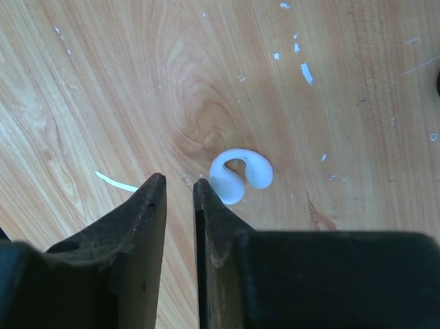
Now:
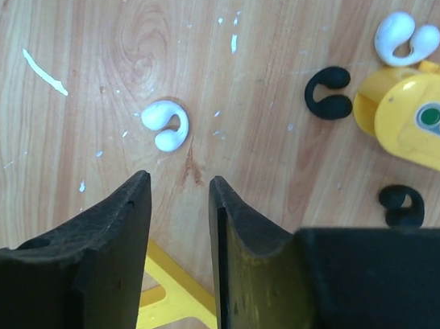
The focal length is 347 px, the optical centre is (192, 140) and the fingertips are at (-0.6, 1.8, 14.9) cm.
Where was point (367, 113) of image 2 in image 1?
out of view
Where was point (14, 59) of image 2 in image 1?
[94, 183]
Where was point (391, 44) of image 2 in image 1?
out of view
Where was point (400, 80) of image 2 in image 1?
out of view
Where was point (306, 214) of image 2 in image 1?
out of view
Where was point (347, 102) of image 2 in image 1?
out of view
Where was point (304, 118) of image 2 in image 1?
out of view
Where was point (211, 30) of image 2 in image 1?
[271, 72]
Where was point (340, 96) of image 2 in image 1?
out of view
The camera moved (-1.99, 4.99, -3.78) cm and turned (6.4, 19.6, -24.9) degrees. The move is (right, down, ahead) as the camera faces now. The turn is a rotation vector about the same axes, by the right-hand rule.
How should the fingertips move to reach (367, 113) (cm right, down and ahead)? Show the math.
In image 1: out of view, so can't triangulate
Depth ≈ 16.7 cm
Right of the camera = (x − centre x) × depth ÷ focal length = (367 − 192) × 16.7 ÷ 347 = 8.4 cm
Down from the camera = (y − centre y) × depth ÷ focal length = (113 − 140) × 16.7 ÷ 347 = -1.3 cm
From the fingertips = (right, down, depth) − fingertips = (8.4, -1.3, 16.7) − (-0.6, 1.8, 14.9) = (9.0, -3.1, 1.8) cm
Would the fingertips close on that exact spot? no
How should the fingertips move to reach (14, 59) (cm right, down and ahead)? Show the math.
In image 1: (94, 183)
Lens distortion: small
With the camera's turn undone = (94, 183) rotated by (-6.4, -19.6, 24.9) degrees = (-74, 150)
Parallax in y = 150 − 59 = 91 px
Pixels from centre = 150 − 140 = 10 px
Depth = (focal length × move down − pixels from centre × move ahead) ÷ parallax = (347 × 4.99 − 10 × (-3.78)) ÷ 91 = (1731.53 − (-37.8)) ÷ 91 = 1769.33 ÷ 91 = 19.4 cm
Right of the camera = (x − centre x) × depth ÷ focal length = (14 − 192) × 19.4 ÷ 347 = -10.0 cm
Down from the camera = (y − centre y) × depth ÷ focal length = (59 − 140) × 19.4 ÷ 347 = -4.5 cm
From the fingertips = (right, down, depth) − fingertips = (-10.0, -4.5, 19.4) − (-0.6, 1.8, 14.9) = (-9.4, -6.3, 4.5) cm
Would the fingertips close on that exact spot? no
